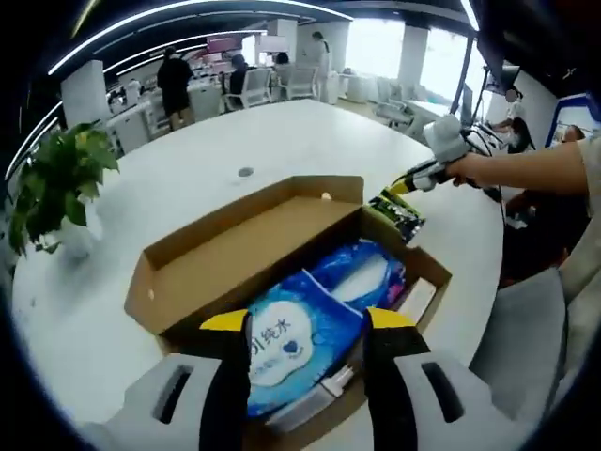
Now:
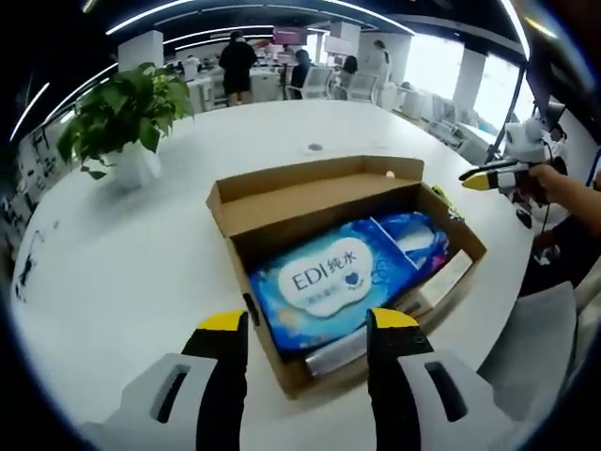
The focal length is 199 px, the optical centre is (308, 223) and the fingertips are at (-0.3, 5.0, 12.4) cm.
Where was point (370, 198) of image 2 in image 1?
[302, 247]
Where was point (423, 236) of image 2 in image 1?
[372, 270]
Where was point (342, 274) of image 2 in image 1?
[279, 344]
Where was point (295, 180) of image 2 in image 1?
[226, 225]
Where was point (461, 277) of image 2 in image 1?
[425, 310]
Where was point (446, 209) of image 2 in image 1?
[396, 233]
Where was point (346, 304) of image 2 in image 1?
[290, 372]
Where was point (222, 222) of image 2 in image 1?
[148, 317]
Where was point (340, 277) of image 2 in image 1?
[278, 348]
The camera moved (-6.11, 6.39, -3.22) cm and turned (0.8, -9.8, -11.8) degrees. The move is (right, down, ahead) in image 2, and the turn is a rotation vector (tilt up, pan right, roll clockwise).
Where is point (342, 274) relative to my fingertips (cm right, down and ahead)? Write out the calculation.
In image 1: (279, 344)
Lens distortion: too large to triangulate
Depth ≈ 20.8 cm
Right of the camera ≈ 3.7 cm
Down from the camera ≈ 5.5 cm
From the fingertips = (right, down, depth) - fingertips = (3.7, 5.5, 20.8) - (-0.3, 5.0, 12.4) = (4.0, 0.5, 8.4) cm
Would the fingertips close on that exact spot? no
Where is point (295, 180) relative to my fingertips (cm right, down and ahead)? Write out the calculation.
In image 1: (226, 225)
Lens distortion: small
Corrected for the turn = (226, 225) rotated by (-0.8, 9.8, 11.8) degrees = (264, 215)
Parallax in y = 215 - 180 = 35 px
Pixels from centre = 215 - 223 = -8 px
Depth = (focal length · move down - pixels from centre · move ahead) / parallax = (199 · 6.39 - (-8) · (-3.22)) / 35 = (1271.61 - 25.76) / 35 = 1245.85 / 35 = 35.6 cm
Right of the camera ≈ -2.3 cm
Down from the camera ≈ -7.8 cm
From the fingertips = (right, down, depth) - fingertips = (-2.3, -7.8, 35.6) - (-0.3, 5.0, 12.4) = (-2.0, -12.8, 23.2) cm
Would the fingertips close on that exact spot? no
